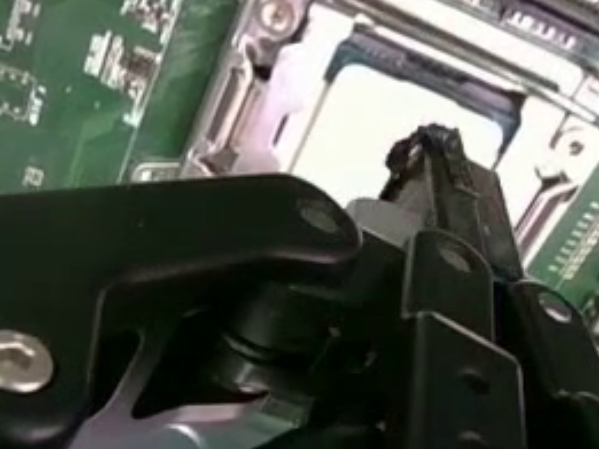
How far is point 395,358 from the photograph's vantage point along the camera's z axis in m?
0.096

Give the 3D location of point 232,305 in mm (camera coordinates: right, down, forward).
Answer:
(-8, 10, 107)

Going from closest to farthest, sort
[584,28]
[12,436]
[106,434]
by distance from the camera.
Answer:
[12,436] < [106,434] < [584,28]

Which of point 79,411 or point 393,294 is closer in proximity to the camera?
point 79,411

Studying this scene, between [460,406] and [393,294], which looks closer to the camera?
[460,406]

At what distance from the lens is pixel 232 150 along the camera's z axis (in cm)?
20.7

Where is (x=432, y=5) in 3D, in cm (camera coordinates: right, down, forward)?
(2.8, -4.5, 18.9)

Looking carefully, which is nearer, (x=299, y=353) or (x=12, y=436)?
(x=12, y=436)

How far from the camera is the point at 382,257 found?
121mm

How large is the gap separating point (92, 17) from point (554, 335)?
0.422ft

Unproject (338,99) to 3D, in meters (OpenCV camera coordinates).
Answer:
(0.009, -0.027, 0.196)

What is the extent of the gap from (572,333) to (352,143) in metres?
0.091

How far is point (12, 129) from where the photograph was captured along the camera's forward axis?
217 mm

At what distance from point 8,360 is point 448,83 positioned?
0.459 feet

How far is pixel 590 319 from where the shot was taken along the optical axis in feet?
0.736

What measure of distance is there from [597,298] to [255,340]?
0.461ft

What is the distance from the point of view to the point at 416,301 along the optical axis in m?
0.106

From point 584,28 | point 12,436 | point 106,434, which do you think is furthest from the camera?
point 584,28

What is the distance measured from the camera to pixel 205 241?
0.100 meters

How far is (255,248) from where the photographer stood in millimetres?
103

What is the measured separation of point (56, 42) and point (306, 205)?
0.362ft

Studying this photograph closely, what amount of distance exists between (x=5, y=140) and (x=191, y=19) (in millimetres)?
55

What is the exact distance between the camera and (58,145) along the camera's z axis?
0.218 meters
